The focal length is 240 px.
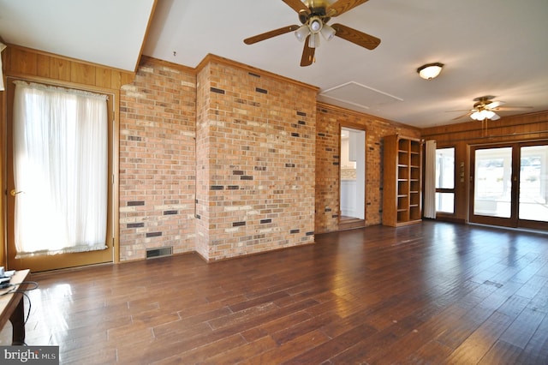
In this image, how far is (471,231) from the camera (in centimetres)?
556

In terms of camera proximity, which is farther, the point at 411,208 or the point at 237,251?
the point at 411,208

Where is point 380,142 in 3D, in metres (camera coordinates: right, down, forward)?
(2.80, -1.05, 6.34)

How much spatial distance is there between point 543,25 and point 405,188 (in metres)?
4.46

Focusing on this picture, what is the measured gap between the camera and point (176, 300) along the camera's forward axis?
2232mm

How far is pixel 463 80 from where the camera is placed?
3.84m

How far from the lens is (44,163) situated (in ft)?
9.05

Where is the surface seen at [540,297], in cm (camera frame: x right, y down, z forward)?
(262, 113, 237)

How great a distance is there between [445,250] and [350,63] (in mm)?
3332

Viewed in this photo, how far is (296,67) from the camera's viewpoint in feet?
11.5

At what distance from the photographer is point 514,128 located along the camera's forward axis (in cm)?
587

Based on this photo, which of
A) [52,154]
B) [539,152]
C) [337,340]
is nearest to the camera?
[337,340]

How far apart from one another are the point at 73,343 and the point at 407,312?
254 cm

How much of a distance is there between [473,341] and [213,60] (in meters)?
3.84

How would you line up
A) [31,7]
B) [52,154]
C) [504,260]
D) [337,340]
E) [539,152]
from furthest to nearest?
[539,152] → [504,260] → [52,154] → [31,7] → [337,340]

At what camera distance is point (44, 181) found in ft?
9.05

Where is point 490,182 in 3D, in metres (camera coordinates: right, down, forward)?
(5.70, 0.01, 6.37)

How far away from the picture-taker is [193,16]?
7.89 feet

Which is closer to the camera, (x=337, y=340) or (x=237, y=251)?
(x=337, y=340)

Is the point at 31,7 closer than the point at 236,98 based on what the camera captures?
Yes

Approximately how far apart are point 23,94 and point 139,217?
182 cm

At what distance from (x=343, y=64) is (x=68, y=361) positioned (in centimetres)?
403

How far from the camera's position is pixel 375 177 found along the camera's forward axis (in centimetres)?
620
